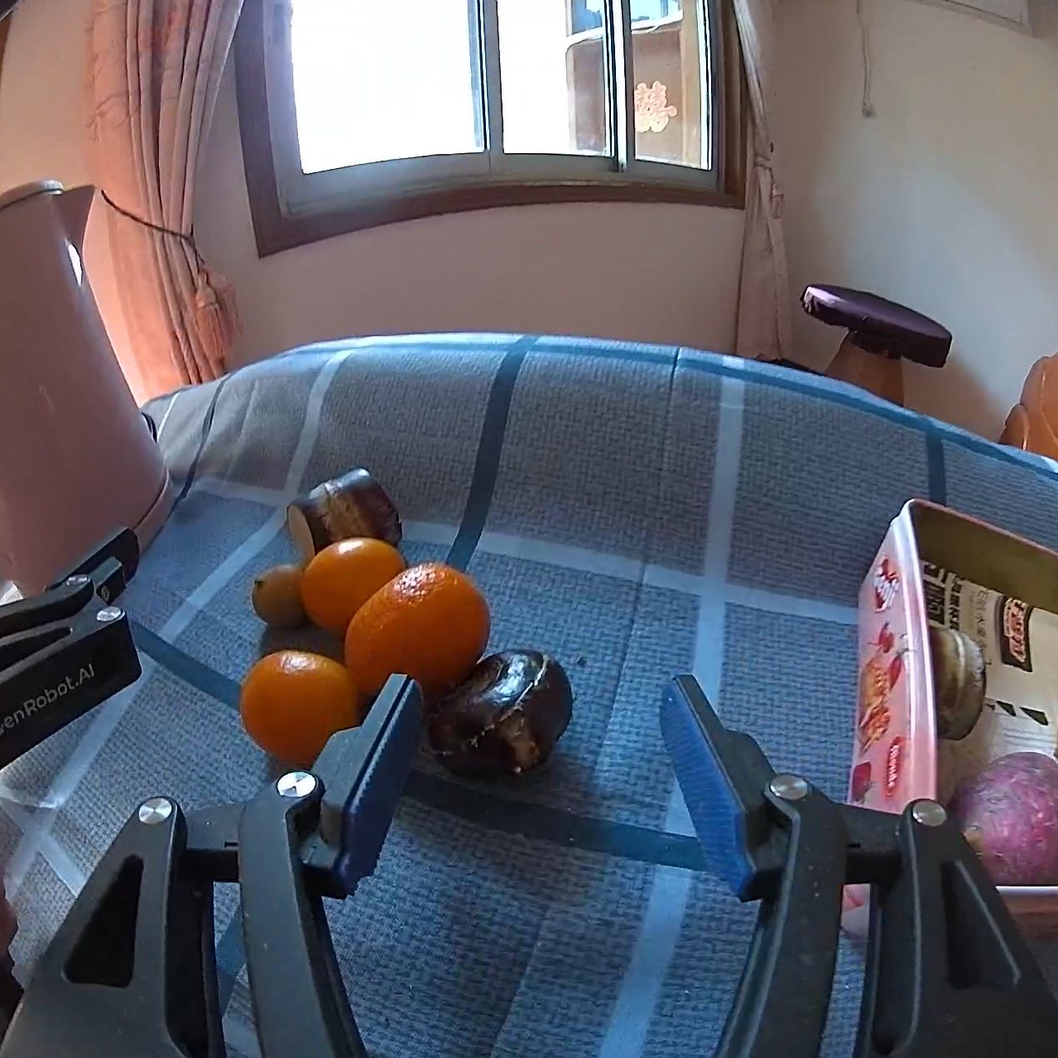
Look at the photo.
If the cut dark-skinned stub were pushed to the split dark fruit at pixel (498,714), would it move closer to the viewer or farther from the viewer?
Closer
Which side of the image would the split dark fruit at pixel (498,714) move toward on its way to the small tan fruit at pixel (277,595), the left or the right?
Left
In this wrist-camera shot, is the smaller orange at pixel (353,584) to the right or the left of the open tin box at pixel (892,645)?
Left
Which horizontal direction should the cut dark-skinned stub be moved so that it is in the centre of the image, not off to one side?
Right
Moving the largest orange at pixel (417,628) horizontally to reach the open tin box at pixel (892,645): right or left?
Right
With respect to the camera, is the open tin box at pixel (892,645) moved farther or closer when it's brought to the cut dark-skinned stub?
Farther
is the cut dark-skinned stub down or up from the split dark fruit at pixel (498,714) in the frame
Up
